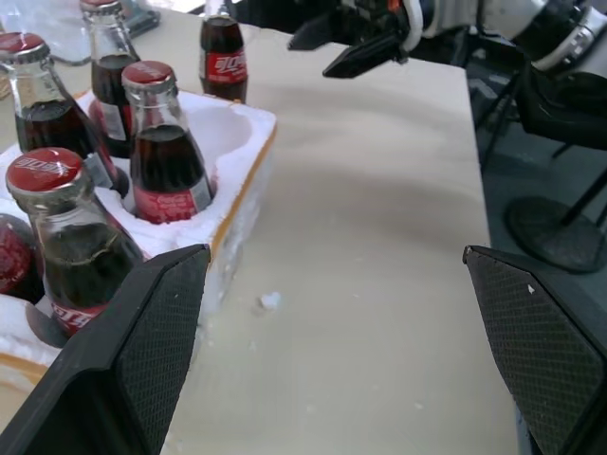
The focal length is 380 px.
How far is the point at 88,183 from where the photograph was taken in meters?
0.160

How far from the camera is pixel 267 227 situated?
0.372 metres

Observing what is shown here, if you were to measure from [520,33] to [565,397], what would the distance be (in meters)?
0.393

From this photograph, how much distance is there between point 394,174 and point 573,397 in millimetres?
405

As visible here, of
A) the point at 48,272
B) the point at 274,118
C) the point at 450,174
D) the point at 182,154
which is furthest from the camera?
the point at 450,174

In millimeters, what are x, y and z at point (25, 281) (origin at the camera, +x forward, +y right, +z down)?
(216, -161, 30)

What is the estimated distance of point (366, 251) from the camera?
1.197 feet

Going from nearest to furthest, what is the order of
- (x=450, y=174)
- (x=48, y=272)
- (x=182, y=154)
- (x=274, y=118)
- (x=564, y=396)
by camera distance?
1. (x=564, y=396)
2. (x=48, y=272)
3. (x=182, y=154)
4. (x=274, y=118)
5. (x=450, y=174)

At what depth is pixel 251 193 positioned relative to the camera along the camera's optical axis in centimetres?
31.4

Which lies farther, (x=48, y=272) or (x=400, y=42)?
(x=400, y=42)

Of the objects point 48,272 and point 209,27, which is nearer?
point 48,272

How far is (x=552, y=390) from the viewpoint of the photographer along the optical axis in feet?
0.220

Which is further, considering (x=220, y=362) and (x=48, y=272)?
(x=220, y=362)

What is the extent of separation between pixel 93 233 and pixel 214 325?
0.150 meters

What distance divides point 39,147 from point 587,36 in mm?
451

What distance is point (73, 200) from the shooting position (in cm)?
15.6

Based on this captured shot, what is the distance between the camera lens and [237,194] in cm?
27.1

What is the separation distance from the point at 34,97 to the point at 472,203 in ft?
1.369

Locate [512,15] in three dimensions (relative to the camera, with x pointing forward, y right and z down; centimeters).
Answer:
(34.1, 19.4, -19.8)

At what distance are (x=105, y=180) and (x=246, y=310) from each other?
0.146 meters

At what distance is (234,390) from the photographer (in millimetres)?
267

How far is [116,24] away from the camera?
277 mm

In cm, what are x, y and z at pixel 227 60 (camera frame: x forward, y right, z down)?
(40.1, -8.1, -18.2)
